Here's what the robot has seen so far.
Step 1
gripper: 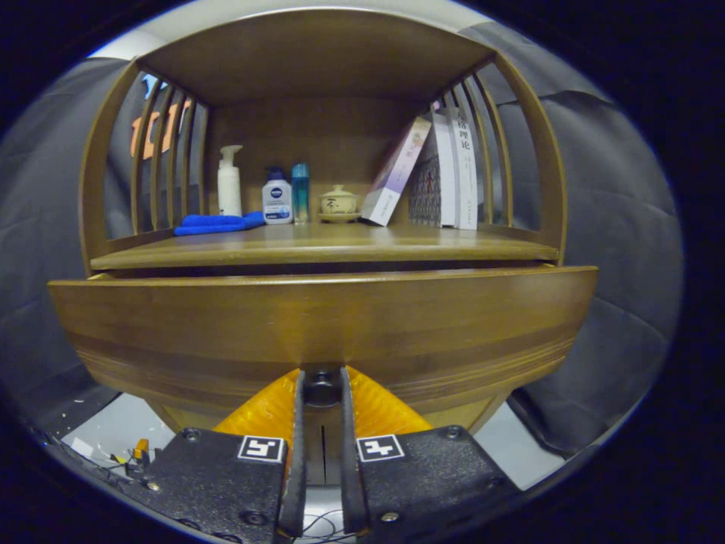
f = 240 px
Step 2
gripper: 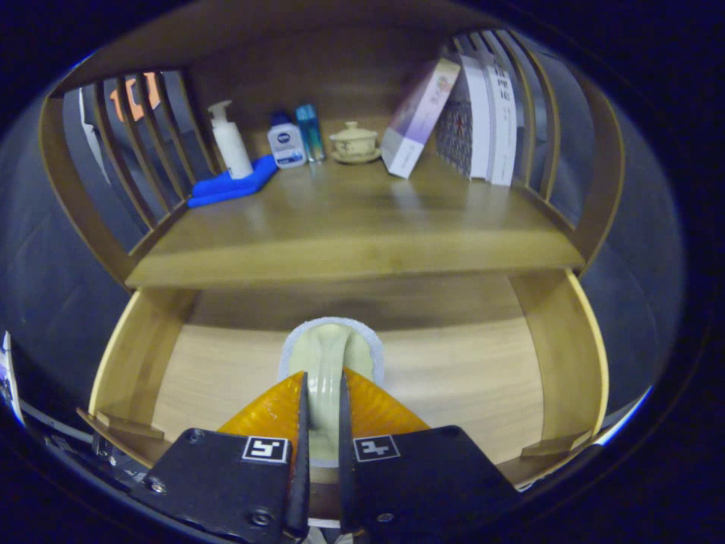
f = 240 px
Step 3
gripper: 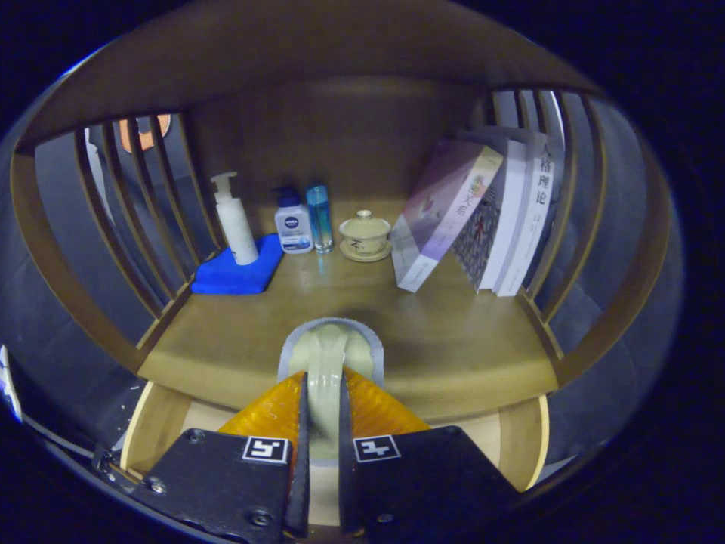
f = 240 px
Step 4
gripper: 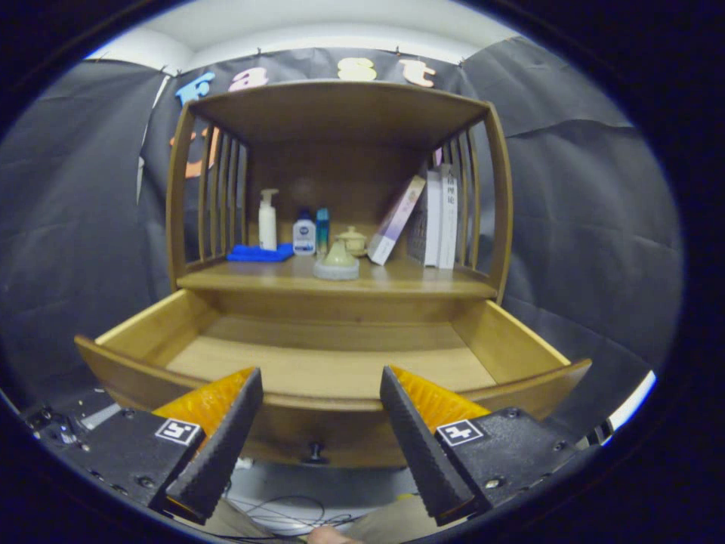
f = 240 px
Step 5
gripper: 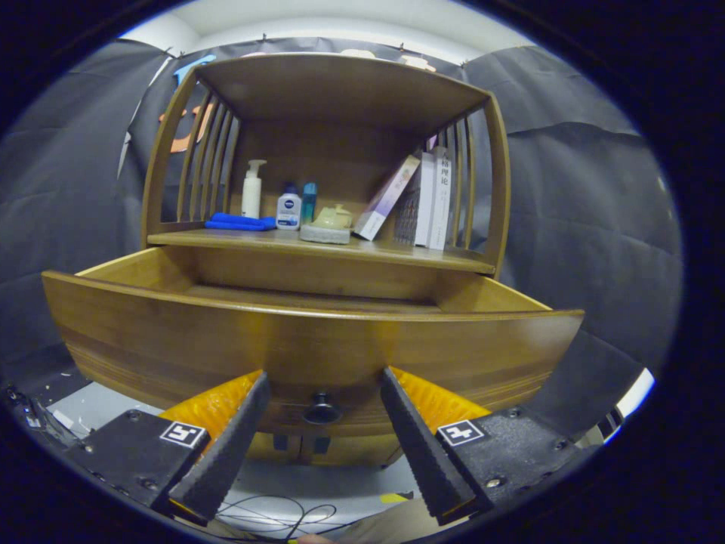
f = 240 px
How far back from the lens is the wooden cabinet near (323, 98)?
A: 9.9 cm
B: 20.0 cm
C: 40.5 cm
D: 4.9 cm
C
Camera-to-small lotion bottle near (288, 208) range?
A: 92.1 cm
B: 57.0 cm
B
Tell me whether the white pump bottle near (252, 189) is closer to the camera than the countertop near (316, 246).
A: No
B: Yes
A
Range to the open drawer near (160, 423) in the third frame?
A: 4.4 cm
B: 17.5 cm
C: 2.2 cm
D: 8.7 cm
B
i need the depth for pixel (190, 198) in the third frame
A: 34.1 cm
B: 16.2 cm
A
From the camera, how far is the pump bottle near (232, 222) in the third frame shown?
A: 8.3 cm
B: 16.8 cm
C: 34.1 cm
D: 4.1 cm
C
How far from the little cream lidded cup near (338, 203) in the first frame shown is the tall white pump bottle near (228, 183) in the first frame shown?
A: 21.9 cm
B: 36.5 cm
A
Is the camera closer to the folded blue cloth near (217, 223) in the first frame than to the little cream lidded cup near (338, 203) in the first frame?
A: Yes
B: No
A
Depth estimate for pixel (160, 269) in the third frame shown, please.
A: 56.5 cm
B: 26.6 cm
B
